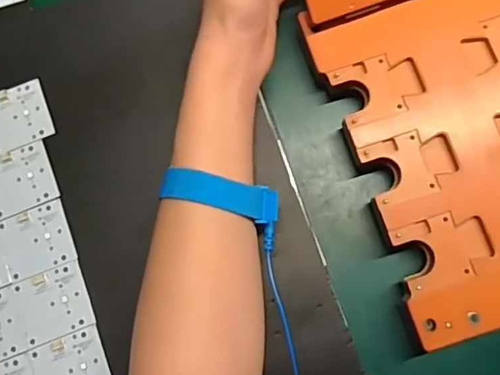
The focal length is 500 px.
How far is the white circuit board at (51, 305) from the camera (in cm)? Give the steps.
Opposite edges: (18, 320), (88, 295)
Real size ≈ 4.9 cm
Size in pixels = sqrt((88 - 18)^2 + (320 - 295)^2) = 74 px
Distance from the camera = focal length * real size / size in pixels = 500 * 4.9 / 74 = 33.1 cm
